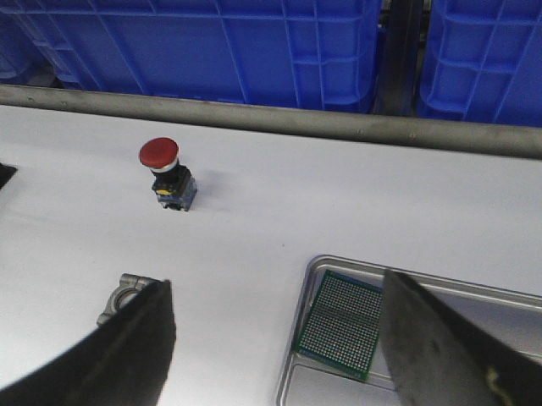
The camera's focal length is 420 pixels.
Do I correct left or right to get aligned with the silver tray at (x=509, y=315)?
Right.
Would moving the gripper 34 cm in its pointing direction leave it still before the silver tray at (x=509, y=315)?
no
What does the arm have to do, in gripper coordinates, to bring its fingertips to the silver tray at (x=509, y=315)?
Right: 18.7 cm, down: 13.8 cm and forward: 18.4 cm.
